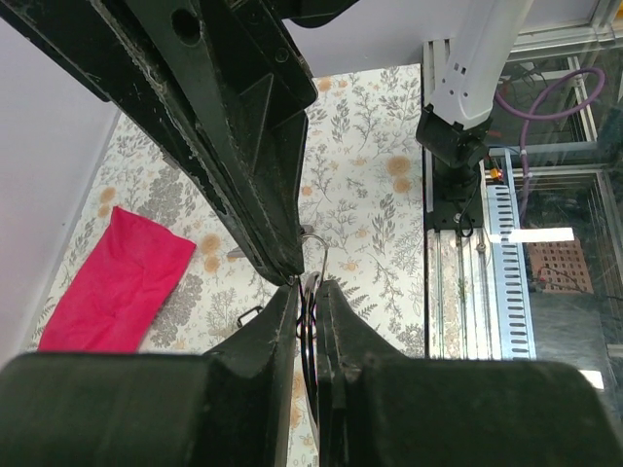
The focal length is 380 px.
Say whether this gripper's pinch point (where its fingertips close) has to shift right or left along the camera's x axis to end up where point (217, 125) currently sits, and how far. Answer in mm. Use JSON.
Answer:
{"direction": "left", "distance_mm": 24}

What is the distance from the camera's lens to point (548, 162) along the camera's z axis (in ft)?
1.885

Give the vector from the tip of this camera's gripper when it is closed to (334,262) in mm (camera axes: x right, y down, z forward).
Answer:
(36, 18, 449)

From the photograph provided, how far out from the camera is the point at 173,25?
0.107m

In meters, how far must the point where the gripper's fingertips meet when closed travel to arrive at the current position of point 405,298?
0.423

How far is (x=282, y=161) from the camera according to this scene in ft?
0.500

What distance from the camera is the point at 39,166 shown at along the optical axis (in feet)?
2.461

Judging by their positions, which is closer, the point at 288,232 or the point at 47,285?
the point at 288,232

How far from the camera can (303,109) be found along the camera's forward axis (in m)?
0.165

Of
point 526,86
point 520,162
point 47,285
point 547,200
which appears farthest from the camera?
point 47,285

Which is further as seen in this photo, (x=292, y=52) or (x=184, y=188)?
(x=184, y=188)

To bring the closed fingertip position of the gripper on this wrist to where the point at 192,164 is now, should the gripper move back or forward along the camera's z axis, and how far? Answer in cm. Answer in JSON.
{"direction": "back", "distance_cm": 3.0}

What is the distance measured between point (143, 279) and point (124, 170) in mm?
297

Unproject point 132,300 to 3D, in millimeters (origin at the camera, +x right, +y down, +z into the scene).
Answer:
(-310, 105, 646)

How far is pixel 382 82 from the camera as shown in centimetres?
73.3

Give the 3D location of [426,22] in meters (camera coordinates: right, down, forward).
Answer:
(0.215, -0.411, 0.712)

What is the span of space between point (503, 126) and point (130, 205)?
716 millimetres

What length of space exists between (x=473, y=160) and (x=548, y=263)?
0.178 m

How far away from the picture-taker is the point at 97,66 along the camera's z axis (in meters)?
0.113

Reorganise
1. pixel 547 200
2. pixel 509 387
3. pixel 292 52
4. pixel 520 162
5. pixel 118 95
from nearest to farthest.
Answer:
pixel 509 387 → pixel 118 95 → pixel 292 52 → pixel 547 200 → pixel 520 162

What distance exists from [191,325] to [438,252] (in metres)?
0.408

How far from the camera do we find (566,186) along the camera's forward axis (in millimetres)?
552

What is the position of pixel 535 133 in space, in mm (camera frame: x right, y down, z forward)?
(357, -169, 602)

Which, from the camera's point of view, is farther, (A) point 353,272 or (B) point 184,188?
(B) point 184,188

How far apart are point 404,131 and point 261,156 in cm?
58.7

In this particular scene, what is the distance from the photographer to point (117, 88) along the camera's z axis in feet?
0.378

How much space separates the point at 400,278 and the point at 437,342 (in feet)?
0.339
